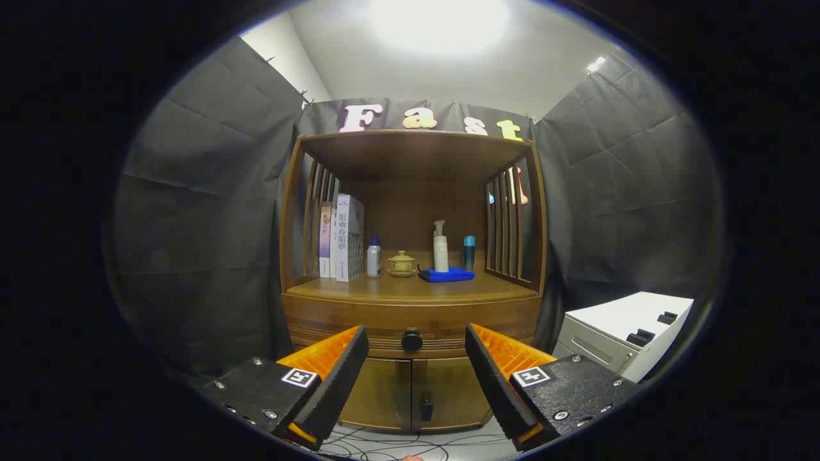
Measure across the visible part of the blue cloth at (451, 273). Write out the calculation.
Physical size ~ 15.4 cm
Endpoints: (419, 276), (473, 272)
Apparent size = sqrt((473 - 419)**2 + (276 - 272)**2) = 54 px
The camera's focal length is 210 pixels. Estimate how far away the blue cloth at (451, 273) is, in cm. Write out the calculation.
Distance from the camera = focal length * physical size / apparent size = 210 * 15.4 / 54 = 59.9 cm
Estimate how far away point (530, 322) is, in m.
0.37
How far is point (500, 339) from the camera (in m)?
0.11
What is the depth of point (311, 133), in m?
1.19
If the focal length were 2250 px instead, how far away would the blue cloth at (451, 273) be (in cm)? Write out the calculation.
Distance from the camera = focal length * physical size / apparent size = 2250 * 15.4 / 54 = 641.7 cm
